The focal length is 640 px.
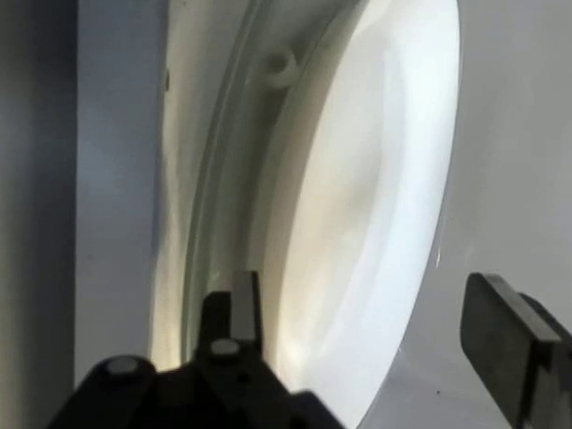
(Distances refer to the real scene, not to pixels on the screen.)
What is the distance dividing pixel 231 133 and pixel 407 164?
15.0 centimetres

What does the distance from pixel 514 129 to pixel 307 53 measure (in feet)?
0.722

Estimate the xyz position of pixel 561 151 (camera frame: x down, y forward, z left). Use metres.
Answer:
(-0.035, 0.375, -0.154)

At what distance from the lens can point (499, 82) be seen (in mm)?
380

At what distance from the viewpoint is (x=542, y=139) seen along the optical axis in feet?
1.240

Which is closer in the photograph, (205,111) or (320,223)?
(205,111)

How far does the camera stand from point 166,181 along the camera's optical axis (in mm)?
156

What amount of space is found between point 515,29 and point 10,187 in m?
0.300

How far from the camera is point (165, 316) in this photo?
0.545 feet

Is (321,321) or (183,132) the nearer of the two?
(183,132)

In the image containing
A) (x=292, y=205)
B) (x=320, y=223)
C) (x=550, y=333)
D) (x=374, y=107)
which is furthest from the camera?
(x=374, y=107)

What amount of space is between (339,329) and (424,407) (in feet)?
0.528

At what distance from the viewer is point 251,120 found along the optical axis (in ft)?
0.592

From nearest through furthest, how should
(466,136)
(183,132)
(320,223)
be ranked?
(183,132)
(320,223)
(466,136)

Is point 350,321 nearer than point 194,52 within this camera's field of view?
No

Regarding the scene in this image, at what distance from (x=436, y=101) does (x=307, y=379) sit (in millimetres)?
142

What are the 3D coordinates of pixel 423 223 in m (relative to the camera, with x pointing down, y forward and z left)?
(0.005, 0.323, -0.068)

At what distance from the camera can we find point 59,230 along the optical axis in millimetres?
184

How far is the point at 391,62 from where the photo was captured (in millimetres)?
261

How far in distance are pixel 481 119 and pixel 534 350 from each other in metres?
0.277

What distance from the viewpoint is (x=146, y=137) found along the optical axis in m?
0.153

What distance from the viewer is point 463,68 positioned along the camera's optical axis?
0.386 meters

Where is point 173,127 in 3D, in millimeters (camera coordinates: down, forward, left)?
(-21, 154, 27)
